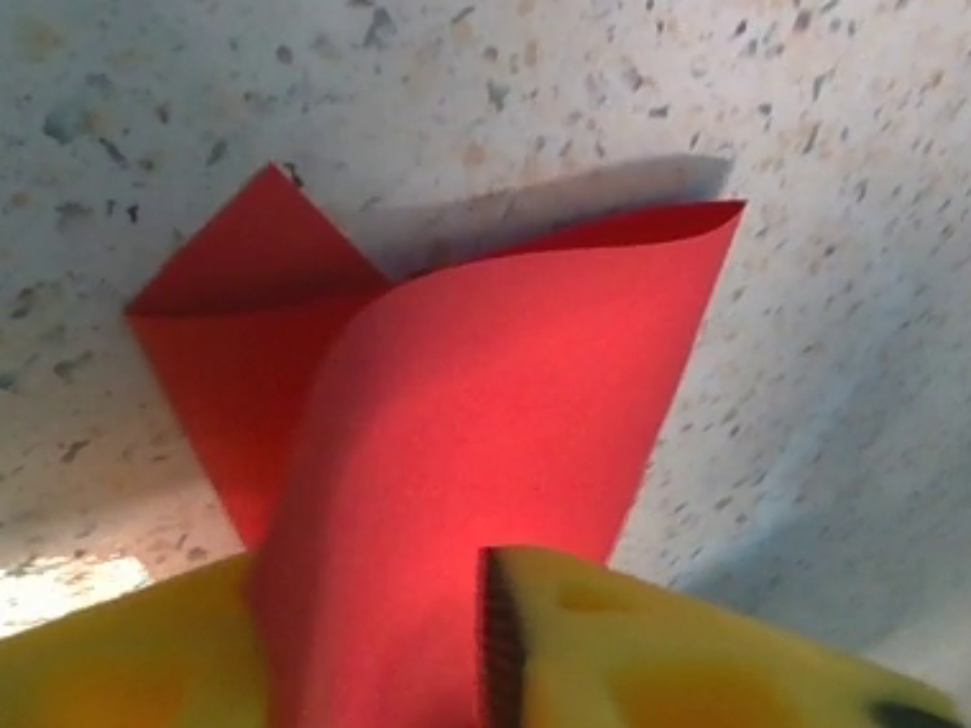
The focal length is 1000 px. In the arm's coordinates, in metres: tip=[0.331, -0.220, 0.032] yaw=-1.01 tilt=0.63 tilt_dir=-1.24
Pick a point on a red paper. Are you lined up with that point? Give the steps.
Red paper: pixel (468, 407)
Spot straight below the gripper: (355, 530)
Gap right in the image ≈ 0.017 m
Gap up in the image ≈ 0.004 m
Image right, in the arm's axes = (cos(yaw), sin(yaw)) = (cos(-1.01), sin(-1.01)) = (0.532, -0.847)
Image up, in the arm's axes = (-sin(yaw), cos(yaw)) = (0.847, 0.532)
Move = gap right × image right + gap up × image up = 0.017 × (0.532, -0.847) + 0.004 × (0.847, 0.532) = (0.012, -0.012) m
Target = tip + move = (0.331, -0.220) + (0.012, -0.012) = (0.343, -0.232) m
Distance to move = √(0.012² + (-0.012)²) = 0.017 m
Lined up (within 0.02 m)? 0.017 < 0.02, so yes
